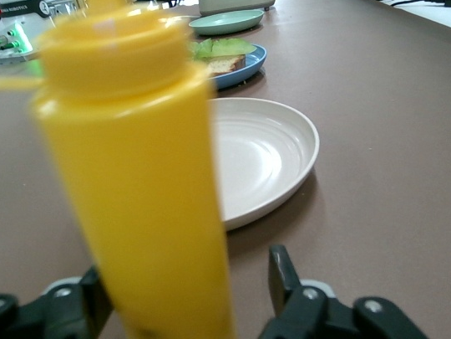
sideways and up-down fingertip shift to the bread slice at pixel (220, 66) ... 1.3 centimetres to the right; 13.0 centimetres up.
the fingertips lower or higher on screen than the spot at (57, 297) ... Higher.
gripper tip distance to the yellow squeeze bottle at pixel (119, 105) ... 10.6 centimetres.
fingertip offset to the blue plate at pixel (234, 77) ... 3.2 centimetres to the right; 11.1 centimetres up; 29.0 centimetres forward.
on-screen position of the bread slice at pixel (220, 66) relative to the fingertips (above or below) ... Above.
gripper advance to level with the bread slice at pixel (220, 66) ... 32.9 centimetres.
